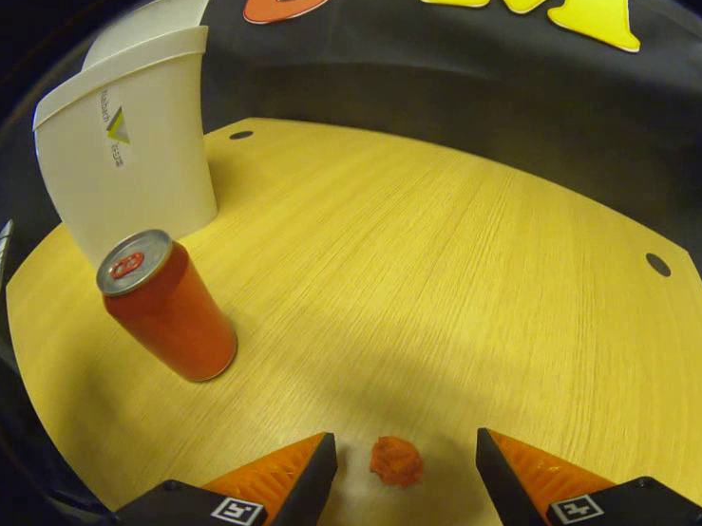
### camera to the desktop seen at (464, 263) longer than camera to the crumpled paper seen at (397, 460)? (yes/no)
Yes

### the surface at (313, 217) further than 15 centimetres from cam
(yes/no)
Yes

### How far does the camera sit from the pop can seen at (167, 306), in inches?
5.4 inches, roughly.

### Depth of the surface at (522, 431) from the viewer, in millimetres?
156 millimetres, roughly.

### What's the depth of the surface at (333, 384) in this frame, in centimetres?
I'd estimate 19.5 centimetres.

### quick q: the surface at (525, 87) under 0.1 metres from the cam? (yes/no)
No

